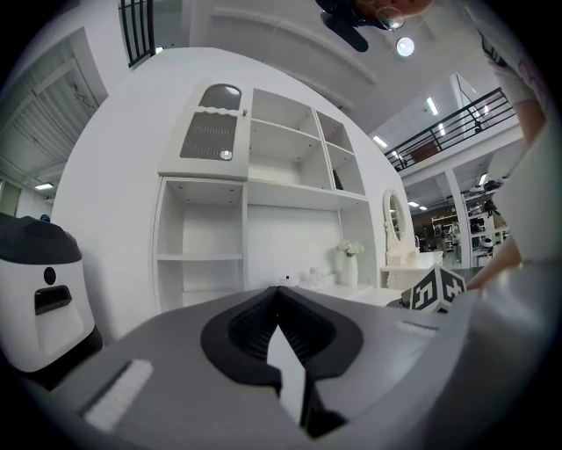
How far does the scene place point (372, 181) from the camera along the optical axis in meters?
1.24

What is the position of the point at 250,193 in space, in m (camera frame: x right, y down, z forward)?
(-0.111, -0.118, 0.543)

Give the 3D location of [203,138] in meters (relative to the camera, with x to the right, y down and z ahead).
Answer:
(-0.263, -0.298, 0.390)

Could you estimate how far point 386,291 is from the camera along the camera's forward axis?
1.706ft

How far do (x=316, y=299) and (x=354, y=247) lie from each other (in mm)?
685

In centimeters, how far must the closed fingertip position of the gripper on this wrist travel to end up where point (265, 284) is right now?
58.5

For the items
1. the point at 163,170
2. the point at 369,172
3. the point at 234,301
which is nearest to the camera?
the point at 234,301

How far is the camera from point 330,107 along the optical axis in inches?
51.65

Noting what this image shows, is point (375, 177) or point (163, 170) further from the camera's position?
point (375, 177)

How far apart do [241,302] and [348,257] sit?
770 millimetres

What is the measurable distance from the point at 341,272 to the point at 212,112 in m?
1.11

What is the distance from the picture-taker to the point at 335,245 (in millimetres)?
839

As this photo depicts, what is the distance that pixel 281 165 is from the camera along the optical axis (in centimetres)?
79.6

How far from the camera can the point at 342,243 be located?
2.281ft

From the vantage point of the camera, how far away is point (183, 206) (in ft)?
1.71

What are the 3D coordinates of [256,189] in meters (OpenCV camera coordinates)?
(-0.079, -0.127, 0.505)

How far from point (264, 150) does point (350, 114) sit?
224.07 inches

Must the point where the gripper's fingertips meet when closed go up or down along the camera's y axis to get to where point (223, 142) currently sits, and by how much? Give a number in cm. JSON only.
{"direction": "up", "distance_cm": 33.7}

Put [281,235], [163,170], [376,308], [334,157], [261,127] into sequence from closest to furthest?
[376,308] < [163,170] < [261,127] < [281,235] < [334,157]

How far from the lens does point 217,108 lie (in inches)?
17.01

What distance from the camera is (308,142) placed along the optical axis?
2.144 feet

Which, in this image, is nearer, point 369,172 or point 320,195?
point 320,195

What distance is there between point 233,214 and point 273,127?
0.46 metres

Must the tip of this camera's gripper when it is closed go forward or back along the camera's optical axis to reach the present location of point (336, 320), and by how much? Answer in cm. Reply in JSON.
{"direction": "back", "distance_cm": 5.2}

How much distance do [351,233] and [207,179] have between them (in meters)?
0.85

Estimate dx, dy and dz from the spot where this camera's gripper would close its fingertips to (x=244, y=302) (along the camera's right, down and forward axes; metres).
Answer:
(-0.030, 0.001, -0.030)

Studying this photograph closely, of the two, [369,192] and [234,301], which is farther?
[369,192]
